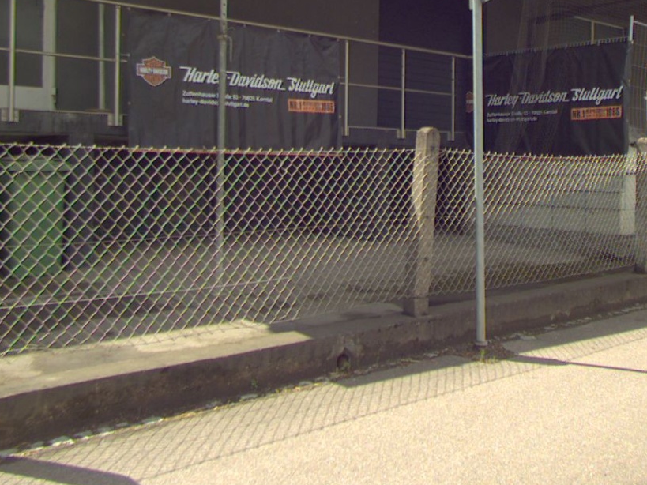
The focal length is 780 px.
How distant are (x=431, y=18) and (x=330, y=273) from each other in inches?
279

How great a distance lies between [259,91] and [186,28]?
1.08 meters

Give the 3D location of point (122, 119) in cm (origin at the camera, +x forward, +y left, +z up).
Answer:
(780, 199, 118)

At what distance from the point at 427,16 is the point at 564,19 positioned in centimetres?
375

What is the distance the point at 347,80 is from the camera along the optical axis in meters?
9.51

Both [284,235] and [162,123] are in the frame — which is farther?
[284,235]

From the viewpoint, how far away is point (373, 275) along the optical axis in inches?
297

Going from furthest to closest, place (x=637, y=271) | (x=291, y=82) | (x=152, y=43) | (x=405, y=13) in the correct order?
1. (x=405, y=13)
2. (x=291, y=82)
3. (x=152, y=43)
4. (x=637, y=271)

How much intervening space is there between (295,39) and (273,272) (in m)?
2.84

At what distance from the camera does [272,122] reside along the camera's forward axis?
881 cm

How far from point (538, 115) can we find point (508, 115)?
0.41m

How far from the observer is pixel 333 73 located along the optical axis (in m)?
9.40

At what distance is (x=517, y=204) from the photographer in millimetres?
10466

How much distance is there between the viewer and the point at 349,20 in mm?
11641

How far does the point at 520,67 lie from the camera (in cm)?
997

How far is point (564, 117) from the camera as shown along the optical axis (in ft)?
31.9

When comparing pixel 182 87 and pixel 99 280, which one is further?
pixel 182 87

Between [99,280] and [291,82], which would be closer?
[99,280]

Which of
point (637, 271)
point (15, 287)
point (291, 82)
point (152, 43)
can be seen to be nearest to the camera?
point (15, 287)

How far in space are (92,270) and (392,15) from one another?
7141 millimetres

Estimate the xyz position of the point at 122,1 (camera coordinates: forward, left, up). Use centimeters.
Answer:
(938, 243, 280)

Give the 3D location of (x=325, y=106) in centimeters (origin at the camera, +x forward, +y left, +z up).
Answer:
(929, -2, 157)

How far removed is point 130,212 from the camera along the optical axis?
32.0 feet
